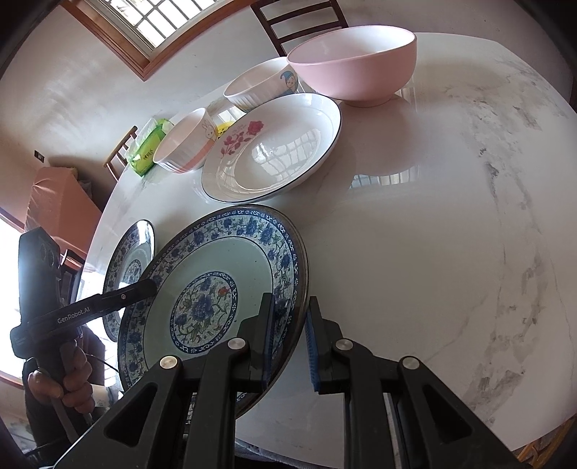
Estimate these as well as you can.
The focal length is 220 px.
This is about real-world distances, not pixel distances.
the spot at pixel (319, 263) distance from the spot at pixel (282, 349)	3.1 in
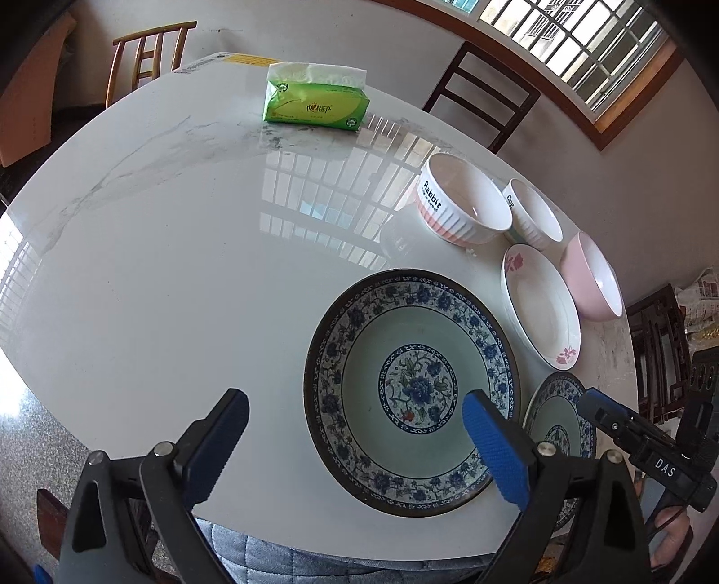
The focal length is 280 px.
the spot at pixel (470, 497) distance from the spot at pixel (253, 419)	6.9 in
